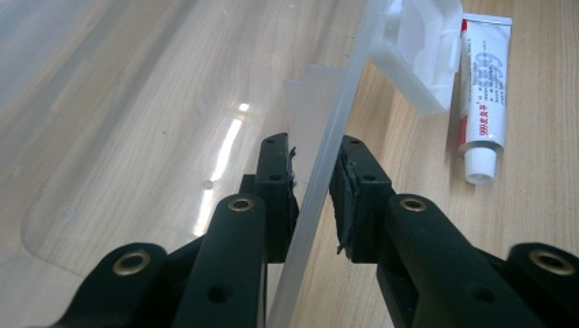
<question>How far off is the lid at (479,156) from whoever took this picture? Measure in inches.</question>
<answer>~6.2 in</answer>
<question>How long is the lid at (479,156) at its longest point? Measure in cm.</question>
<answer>~1.9 cm</answer>
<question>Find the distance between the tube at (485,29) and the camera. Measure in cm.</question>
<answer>~20.1 cm</answer>
